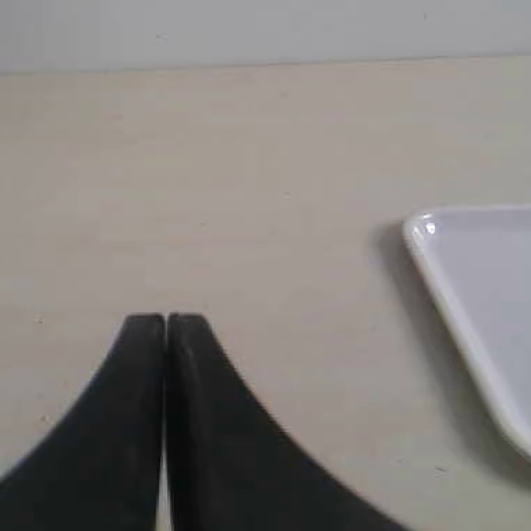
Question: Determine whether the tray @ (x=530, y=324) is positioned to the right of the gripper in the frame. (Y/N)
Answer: Y

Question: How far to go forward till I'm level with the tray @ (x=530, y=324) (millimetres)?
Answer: 214 mm

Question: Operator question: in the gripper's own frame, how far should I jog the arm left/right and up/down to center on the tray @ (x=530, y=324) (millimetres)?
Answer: 190 mm right, 126 mm down

